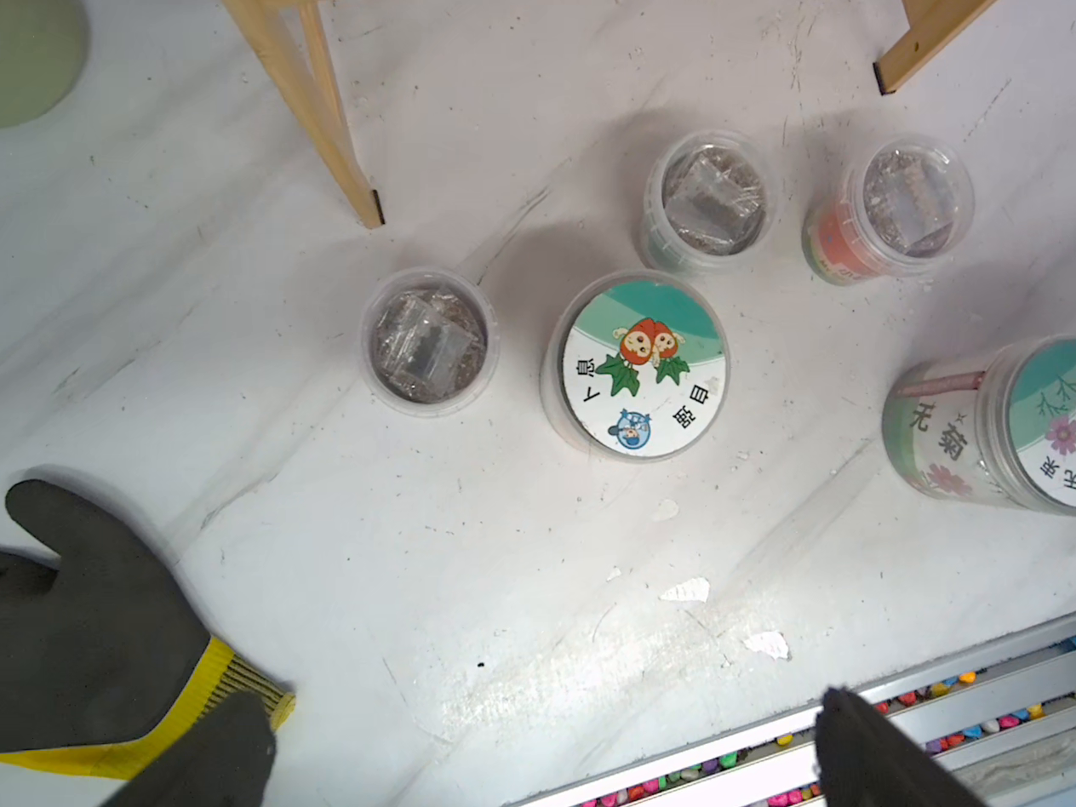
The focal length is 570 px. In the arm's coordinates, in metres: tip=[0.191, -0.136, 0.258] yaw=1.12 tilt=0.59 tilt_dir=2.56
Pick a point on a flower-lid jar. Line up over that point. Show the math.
Flower-lid jar: at (1029, 428)
Spot straight below the gripper: (515, 542)
Offset right in the image ≈ 0.242 m
Offset up in the image ≈ 0.057 m
Image right, in the arm's axes = (cos(yaw), sin(yaw)) = (cos(1.12), sin(1.12)) = (0.436, 0.900)
Image up, in the arm's axes = (-sin(yaw), cos(yaw)) = (-0.900, 0.436)
Move = offset right × image right + offset up × image up = 0.242 × (0.436, 0.900) + 0.057 × (-0.900, 0.436) = (0.054, 0.243) m
New position = tip + move = (0.191, -0.136) + (0.054, 0.243) = (0.245, 0.107) m
Length of the move = √(0.054² + 0.243²) = 0.249 m
Already lined up (within 0.02 m)? 0.249 ≥ 0.02, so no
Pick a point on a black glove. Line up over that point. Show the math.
Black glove: at (14, 638)
Spot straight below the gripper: (515, 542)
Offset right in the image ≈ -0.252 m
Offset up in the image ≈ -0.040 m
Image right, in the arm's axes = (cos(yaw), sin(yaw)) = (cos(1.12), sin(1.12)) = (0.436, 0.900)
Image up, in the arm's axes = (-sin(yaw), cos(yaw)) = (-0.900, 0.436)
Move = offset right × image right + offset up × image up = -0.252 × (0.436, 0.900) + (-0.040) × (-0.900, 0.436) = (-0.074, -0.244) m
New position = tip + move = (0.191, -0.136) + (-0.074, -0.244) = (0.117, -0.380) m
Length of the move = √((-0.074)² + (-0.244)²) = 0.255 m
Already lined up (within 0.02 m)? 0.255 ≥ 0.02, so no
